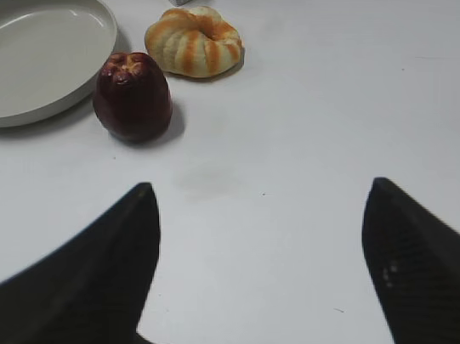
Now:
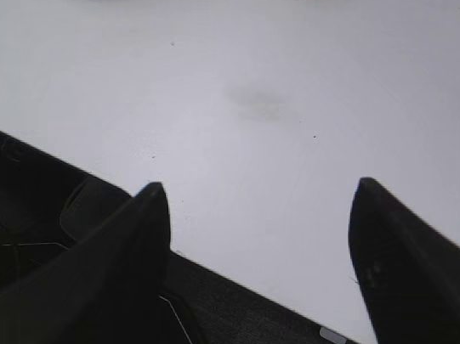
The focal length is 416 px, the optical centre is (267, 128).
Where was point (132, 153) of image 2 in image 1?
hidden
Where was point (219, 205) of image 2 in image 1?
[197, 286]
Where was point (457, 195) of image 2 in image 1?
hidden
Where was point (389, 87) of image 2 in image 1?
[314, 132]
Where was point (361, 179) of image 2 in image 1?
on the gripper
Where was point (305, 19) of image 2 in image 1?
[226, 101]
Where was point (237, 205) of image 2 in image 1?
[214, 279]
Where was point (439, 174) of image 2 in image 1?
hidden
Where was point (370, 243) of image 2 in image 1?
on the gripper
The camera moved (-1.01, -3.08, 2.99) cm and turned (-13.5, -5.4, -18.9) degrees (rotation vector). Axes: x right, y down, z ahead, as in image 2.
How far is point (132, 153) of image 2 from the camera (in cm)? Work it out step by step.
In image 1: hidden, so can't triangulate
Estimated depth ≈ 30.6 cm
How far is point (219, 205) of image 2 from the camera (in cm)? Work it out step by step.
In image 1: (197, 286)
Lens distortion: small
Without the rotation = (197, 286) rotated by (13.5, 5.4, 18.9) degrees = (210, 159)
Shift in y = 159 - 205 = -46 px
Pixels from centre = 159 - 128 = 31 px
Depth = (focal length · move down - pixels from centre · move ahead) / shift = (416 · (-3.08) - 31 · 2.99) / (-46) = (-1281.28 - 92.69) / (-46) = -1373.97 / (-46) = 29.9 cm
